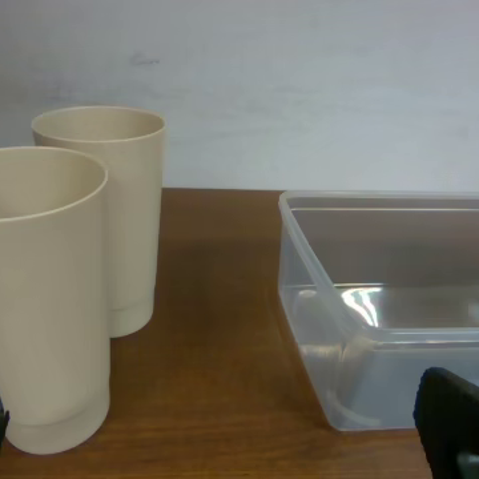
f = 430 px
### How far forward until the jaws are level with the container near [474, 285]?
[A] 121 cm [B] 31 cm [C] 61 cm
B

### Where does the container near [474, 285] sit, left or right, with respect to the gripper?
[A] left [B] right
B

